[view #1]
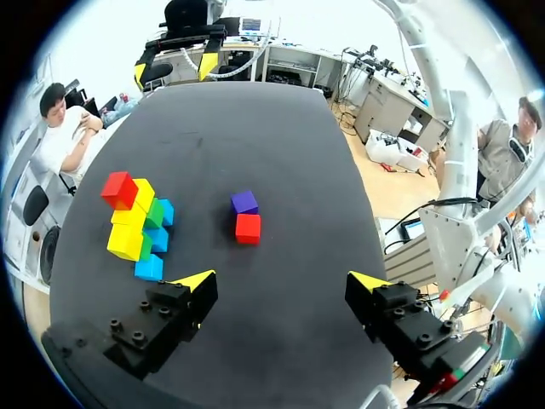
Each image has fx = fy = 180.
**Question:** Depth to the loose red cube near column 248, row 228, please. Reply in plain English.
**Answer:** Its depth is about 8.7 in.

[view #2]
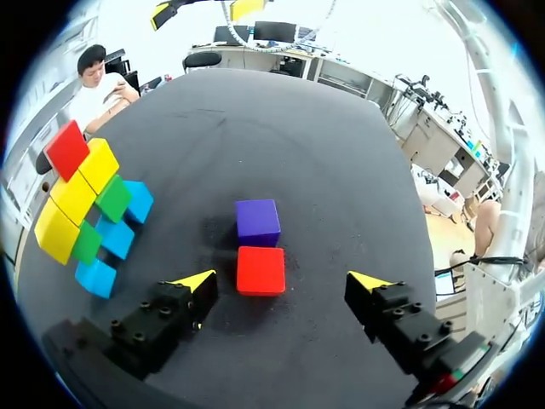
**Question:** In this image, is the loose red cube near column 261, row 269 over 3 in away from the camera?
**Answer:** Yes.

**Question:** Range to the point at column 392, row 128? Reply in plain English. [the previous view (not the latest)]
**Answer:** It's 61.8 in away.

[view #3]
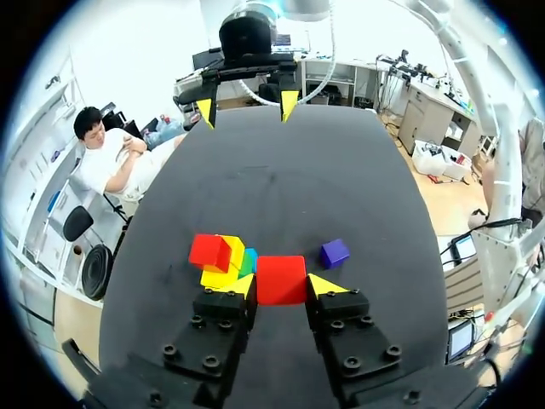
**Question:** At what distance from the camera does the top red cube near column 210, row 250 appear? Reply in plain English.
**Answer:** It's roughly 6.1 in from the lens.

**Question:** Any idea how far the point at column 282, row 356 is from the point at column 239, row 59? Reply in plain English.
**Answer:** My estimate is 16.3 in.

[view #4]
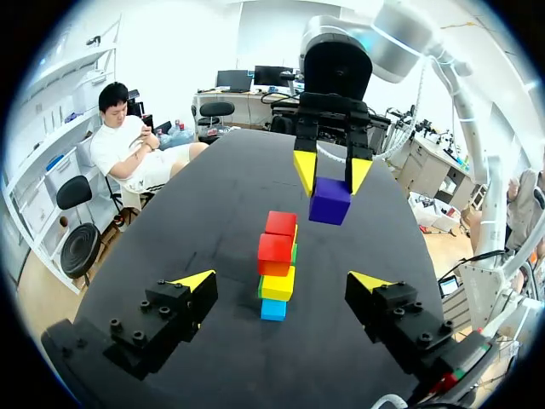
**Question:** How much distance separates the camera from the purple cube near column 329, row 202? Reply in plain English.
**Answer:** 5.6 in from the camera.

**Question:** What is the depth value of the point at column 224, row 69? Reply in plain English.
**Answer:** I'd say 98.0 in.

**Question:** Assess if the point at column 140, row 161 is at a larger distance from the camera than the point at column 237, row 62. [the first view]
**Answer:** No.

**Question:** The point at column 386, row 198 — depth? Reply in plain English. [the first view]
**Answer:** 55.7 in from the camera.

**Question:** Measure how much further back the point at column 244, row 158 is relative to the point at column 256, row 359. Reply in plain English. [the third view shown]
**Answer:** It's 9.4 in deeper.

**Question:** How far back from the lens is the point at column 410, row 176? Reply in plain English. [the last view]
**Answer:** Roughly 65.4 in.

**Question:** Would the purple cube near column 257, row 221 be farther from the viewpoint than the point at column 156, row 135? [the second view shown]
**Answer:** No.

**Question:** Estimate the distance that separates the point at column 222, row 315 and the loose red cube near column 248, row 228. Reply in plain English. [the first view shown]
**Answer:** Around 4.6 in.

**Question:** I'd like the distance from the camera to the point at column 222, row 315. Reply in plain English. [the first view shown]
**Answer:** I'd estimate 7.3 in.

